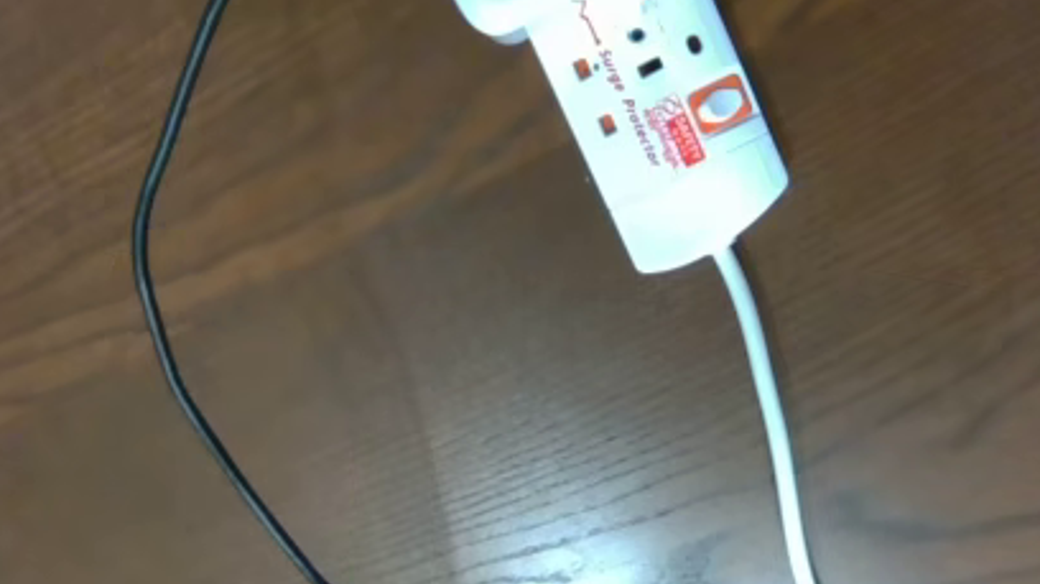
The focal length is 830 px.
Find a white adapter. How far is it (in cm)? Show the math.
Pixel: (610, 6)
Edge pixels: (562, 108), (714, 5)
Size in pixels = sqrt((714 - 562)^2 + (108 - 5)^2) = 184 px
Physical size: about 6.5 cm
Distance from the camera = focal length * physical size / size in pixels = 830 * 6.5 / 184 = 29.3 cm
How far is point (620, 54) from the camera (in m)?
0.30
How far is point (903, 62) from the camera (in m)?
0.31
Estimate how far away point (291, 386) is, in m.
0.39
